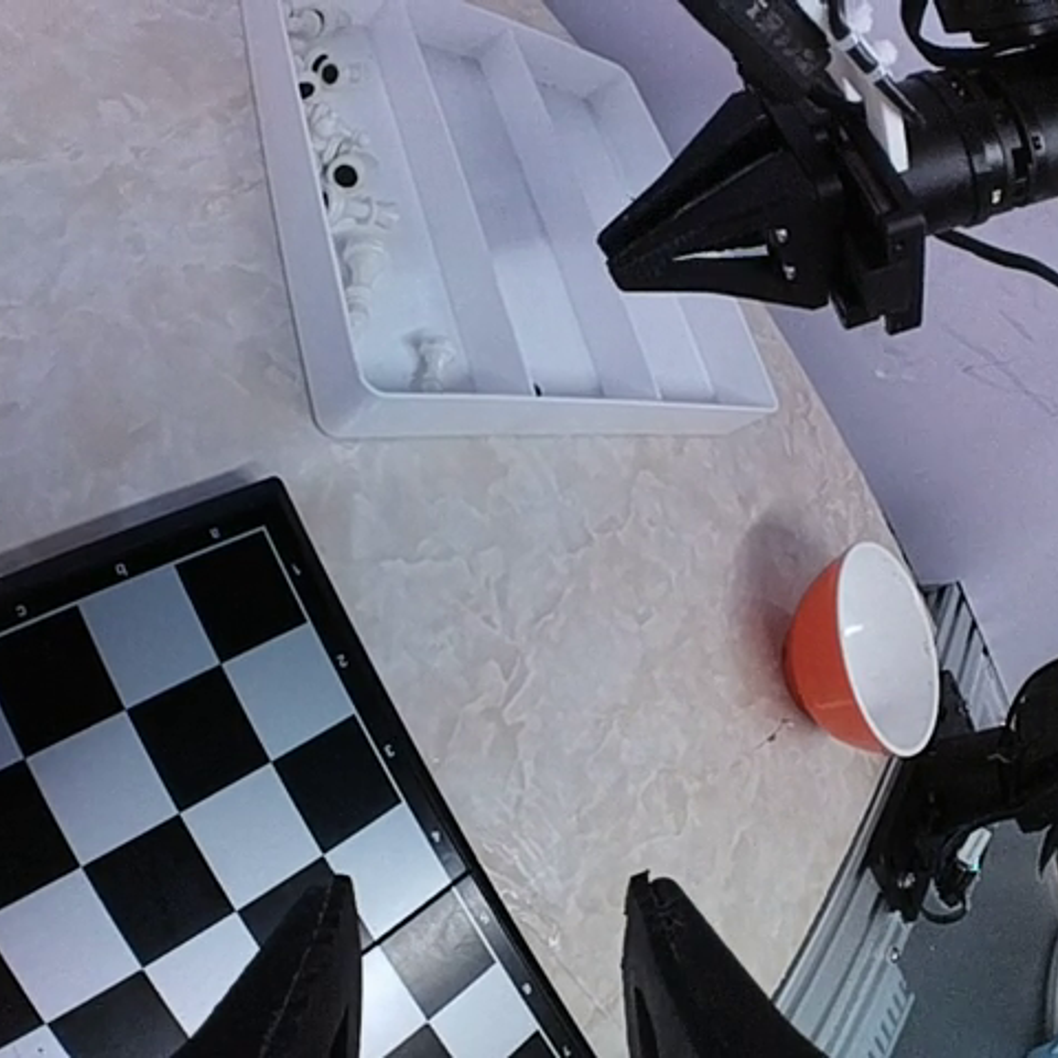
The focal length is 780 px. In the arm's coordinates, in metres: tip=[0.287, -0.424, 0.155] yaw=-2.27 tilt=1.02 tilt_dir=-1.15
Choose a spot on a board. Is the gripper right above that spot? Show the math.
Board: pixel (60, 792)
Spot straight below the gripper: (218, 879)
Gap right in the image ≈ -0.045 m
Gap up in the image ≈ 0.020 m
Image right, in the arm's axes = (cos(yaw), sin(yaw)) = (cos(-2.27), sin(-2.27)) = (-0.644, -0.765)
Image up, in the arm's axes = (-sin(yaw), cos(yaw)) = (0.765, -0.644)
Move = gap right * image right + gap up * image up = -0.045 * (-0.644, -0.765) + 0.020 * (0.765, -0.644) = (0.044, 0.022) m
Goal = tip + move = (0.287, -0.424) + (0.044, 0.022) = (0.331, -0.402) m
Length of the move = sqrt(0.044^2 + 0.022^2) = 0.049 m
Lined up (within 0.02 m)? 0.049 >= 0.02, so no
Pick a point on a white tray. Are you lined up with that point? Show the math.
White tray: pixel (514, 142)
Spot straight below the gripper: (218, 879)
Gap right in the image ≈ 0.121 m
Gap up in the image ≈ 0.379 m
Image right, in the arm's axes = (cos(yaw), sin(yaw)) = (cos(-2.27), sin(-2.27)) = (-0.644, -0.765)
Image up, in the arm's axes = (-sin(yaw), cos(yaw)) = (0.765, -0.644)
Move = gap right * image right + gap up * image up = 0.121 * (-0.644, -0.765) + 0.379 * (0.765, -0.644) = (0.212, -0.337) m
Goal = tip + move = (0.287, -0.424) + (0.212, -0.337) = (0.499, -0.761) m
Length of the move = sqrt(0.212^2 + (-0.337)^2) = 0.398 m
Lined up (within 0.02 m)? 0.398 >= 0.02, so no
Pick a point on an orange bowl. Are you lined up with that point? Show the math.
Orange bowl: pixel (882, 682)
Spot straight below the gripper: (218, 879)
Gap right in the image ≈ 0.362 m
Gap up in the image ≈ 0.089 m
Image right, in the arm's axes = (cos(yaw), sin(yaw)) = (cos(-2.27), sin(-2.27)) = (-0.644, -0.765)
Image up, in the arm's axes = (-sin(yaw), cos(yaw)) = (0.765, -0.644)
Move = gap right * image right + gap up * image up = 0.362 * (-0.644, -0.765) + 0.089 * (0.765, -0.644) = (-0.165, -0.334) m
Goal = tip + move = (0.287, -0.424) + (-0.165, -0.334) = (0.122, -0.758) m
Length of the move = sqrt((-0.165)^2 + (-0.334)^2) = 0.373 m
Lined up (within 0.02 m)? 0.373 >= 0.02, so no
